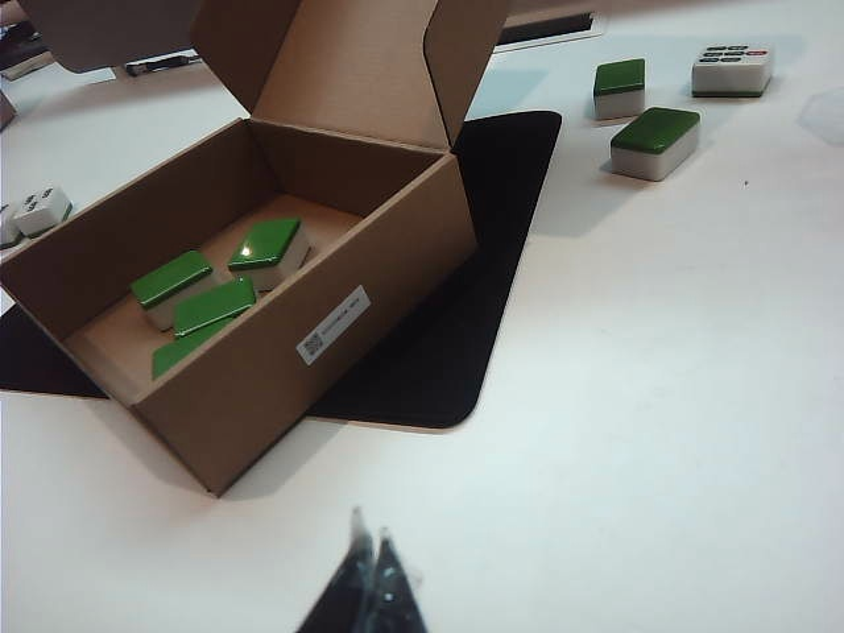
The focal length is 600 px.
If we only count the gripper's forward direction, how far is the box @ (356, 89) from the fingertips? It's 32.5 cm.
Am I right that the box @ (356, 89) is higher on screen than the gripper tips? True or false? True.
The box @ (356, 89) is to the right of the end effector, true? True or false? False.
